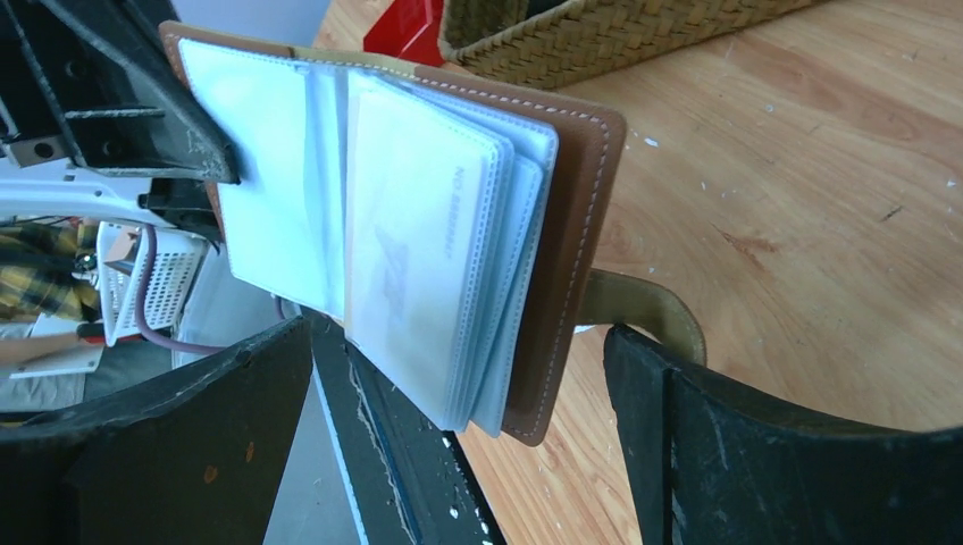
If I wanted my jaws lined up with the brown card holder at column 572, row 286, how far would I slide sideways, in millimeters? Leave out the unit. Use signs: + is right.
30
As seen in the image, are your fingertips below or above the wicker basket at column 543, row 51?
below
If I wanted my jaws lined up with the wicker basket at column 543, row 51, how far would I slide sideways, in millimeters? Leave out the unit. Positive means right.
40
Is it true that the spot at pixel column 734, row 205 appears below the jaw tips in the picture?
no
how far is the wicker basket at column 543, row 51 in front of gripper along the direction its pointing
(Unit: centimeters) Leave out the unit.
16.9
